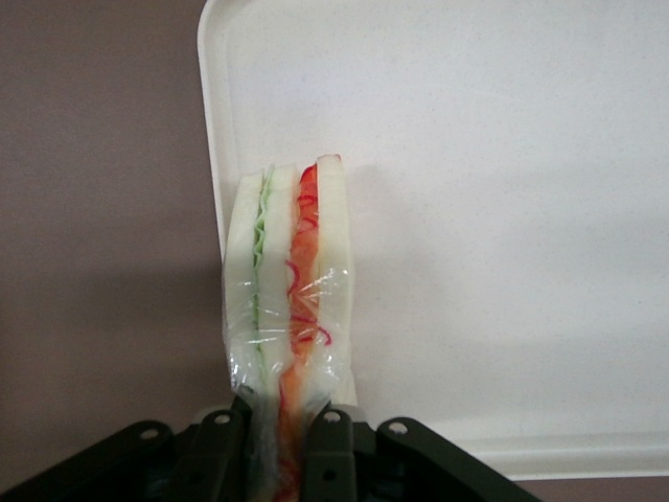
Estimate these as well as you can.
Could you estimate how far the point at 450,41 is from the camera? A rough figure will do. 20 cm.
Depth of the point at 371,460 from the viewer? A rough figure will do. 11 cm.
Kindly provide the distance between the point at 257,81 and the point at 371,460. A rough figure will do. 18 cm.
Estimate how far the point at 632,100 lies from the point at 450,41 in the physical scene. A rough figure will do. 10 cm.
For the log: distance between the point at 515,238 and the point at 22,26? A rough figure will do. 28 cm.
